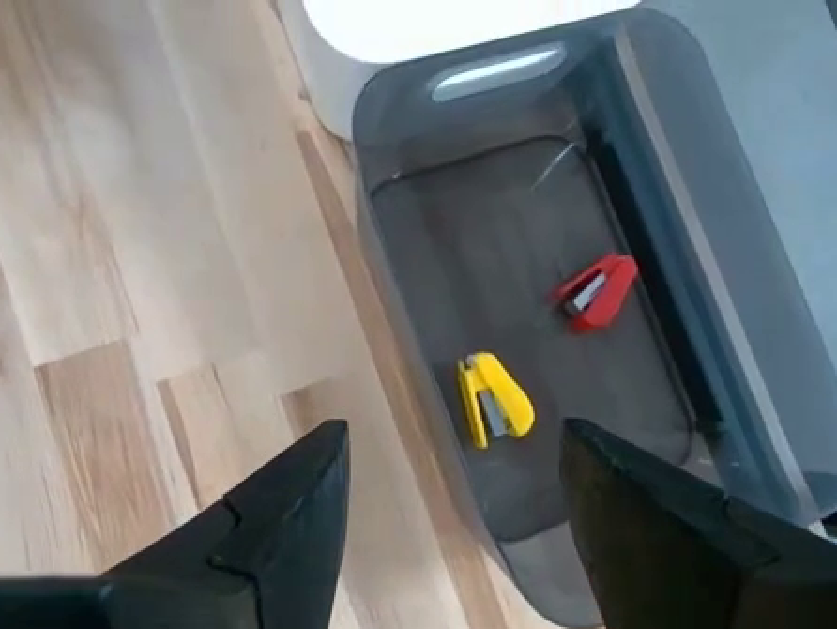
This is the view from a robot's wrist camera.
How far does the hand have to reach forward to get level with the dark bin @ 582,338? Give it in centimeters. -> Looks like 17.4 cm.
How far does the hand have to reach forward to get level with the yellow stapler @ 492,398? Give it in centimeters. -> Looks like 13.6 cm.
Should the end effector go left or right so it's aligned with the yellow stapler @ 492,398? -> The yellow stapler @ 492,398? right.
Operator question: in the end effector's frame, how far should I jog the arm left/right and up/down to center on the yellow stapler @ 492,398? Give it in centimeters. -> The gripper should go 2.6 cm to the right and 5.8 cm down.
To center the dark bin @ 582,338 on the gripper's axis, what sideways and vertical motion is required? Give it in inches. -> The in-plane displacement from the gripper axis to the dark bin @ 582,338 amounts to 2.9 in to the right and 1.8 in down.
